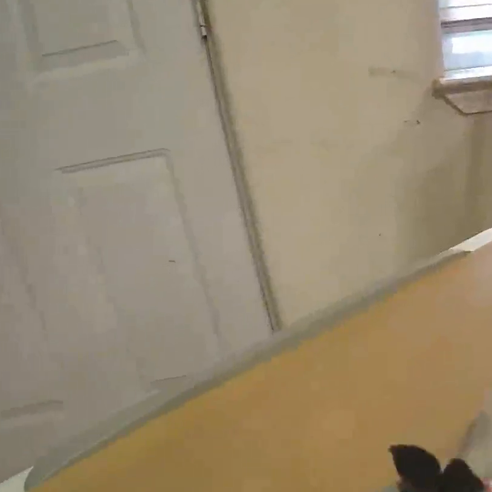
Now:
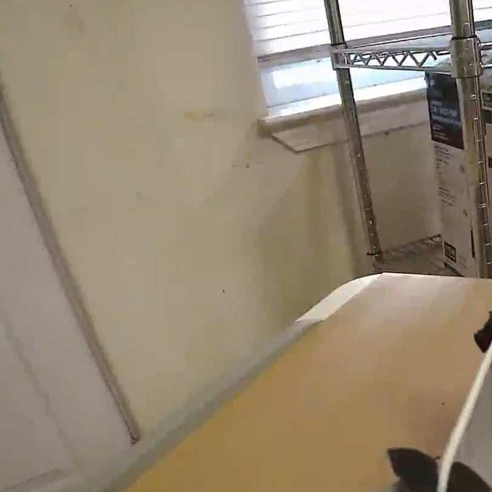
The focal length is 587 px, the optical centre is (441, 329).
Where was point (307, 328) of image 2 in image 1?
[450, 258]
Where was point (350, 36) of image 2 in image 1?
out of view
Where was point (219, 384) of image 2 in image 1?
[378, 286]
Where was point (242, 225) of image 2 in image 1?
[405, 176]
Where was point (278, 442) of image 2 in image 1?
[421, 333]
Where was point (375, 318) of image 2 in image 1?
out of view
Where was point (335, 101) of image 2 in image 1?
out of view
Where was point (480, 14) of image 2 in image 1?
out of view
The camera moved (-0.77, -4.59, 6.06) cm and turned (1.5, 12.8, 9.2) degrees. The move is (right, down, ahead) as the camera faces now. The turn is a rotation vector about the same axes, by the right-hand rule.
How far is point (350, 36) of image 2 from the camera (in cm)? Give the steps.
Match in image 1: out of view, so can't triangulate
Depth by eye ≈ 110.2 cm
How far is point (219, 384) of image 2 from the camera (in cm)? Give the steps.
Match in image 1: (378, 286)
Lens distortion: small
Without the rotation = (378, 286) rotated by (-1.5, -12.8, -9.2) degrees = (235, 322)
Disparity in y = 322 - 384 = -62 px
Pixels from centre = 322 - 329 = -7 px
Depth = (focal length * move down - pixels from centre * move ahead) / disparity = (587 * (-4.59) - (-7) * 6.06) / (-62) = (-2694.33 - (-42.42)) / (-62) = -2651.91 / (-62) = 42.8 cm
